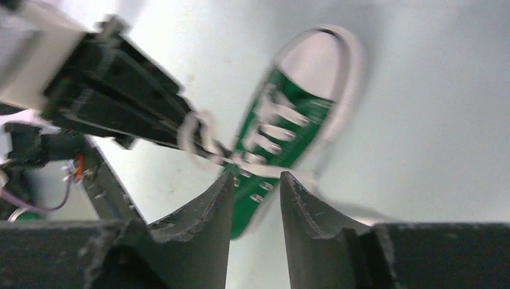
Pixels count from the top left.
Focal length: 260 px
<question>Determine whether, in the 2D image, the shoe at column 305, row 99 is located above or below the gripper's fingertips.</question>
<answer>In the 2D image, the shoe at column 305, row 99 is above the gripper's fingertips.</answer>
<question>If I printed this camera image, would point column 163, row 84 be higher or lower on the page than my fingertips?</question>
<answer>In the camera image, point column 163, row 84 appears higher than the fingertips.</answer>
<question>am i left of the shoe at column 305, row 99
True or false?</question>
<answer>True</answer>
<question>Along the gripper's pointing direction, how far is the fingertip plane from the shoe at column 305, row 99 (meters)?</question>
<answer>Around 0.091 m forward.</answer>
